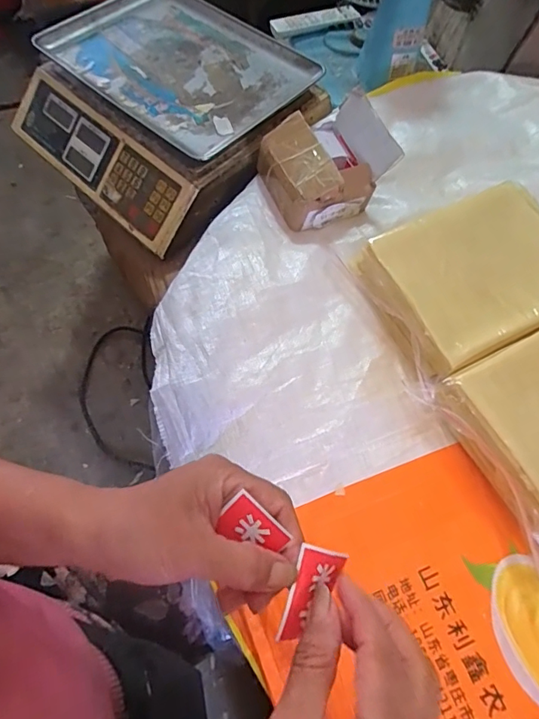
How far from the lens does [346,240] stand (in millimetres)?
514

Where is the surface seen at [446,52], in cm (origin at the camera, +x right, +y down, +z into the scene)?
(33.3, -57.9, 81.8)

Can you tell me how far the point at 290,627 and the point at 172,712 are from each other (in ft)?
0.695

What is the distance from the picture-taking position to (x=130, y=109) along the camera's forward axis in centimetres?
53.1

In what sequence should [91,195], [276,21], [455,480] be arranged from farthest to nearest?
[276,21], [91,195], [455,480]

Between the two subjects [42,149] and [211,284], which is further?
[42,149]

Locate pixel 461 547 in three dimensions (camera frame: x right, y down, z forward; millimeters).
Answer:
(163, 157, 414)

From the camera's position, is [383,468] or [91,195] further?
[91,195]

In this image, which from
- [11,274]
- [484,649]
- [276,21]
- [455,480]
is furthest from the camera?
[11,274]

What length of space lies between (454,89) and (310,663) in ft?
2.293

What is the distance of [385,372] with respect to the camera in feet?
1.526

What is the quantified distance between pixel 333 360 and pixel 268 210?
0.195 m

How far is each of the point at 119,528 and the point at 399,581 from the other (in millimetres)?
258

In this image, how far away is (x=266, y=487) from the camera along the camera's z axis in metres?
0.262

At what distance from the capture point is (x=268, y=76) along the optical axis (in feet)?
1.862

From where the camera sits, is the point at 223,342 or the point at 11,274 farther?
the point at 11,274

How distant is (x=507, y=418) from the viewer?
41.8 cm

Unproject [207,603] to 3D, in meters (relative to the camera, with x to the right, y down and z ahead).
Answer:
(-0.057, 0.220, 0.444)

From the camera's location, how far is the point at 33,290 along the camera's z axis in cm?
104.6

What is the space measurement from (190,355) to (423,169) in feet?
1.286

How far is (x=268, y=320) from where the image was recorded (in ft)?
1.495

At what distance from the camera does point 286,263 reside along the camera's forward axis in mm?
486

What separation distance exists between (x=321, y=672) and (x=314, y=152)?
0.449 meters
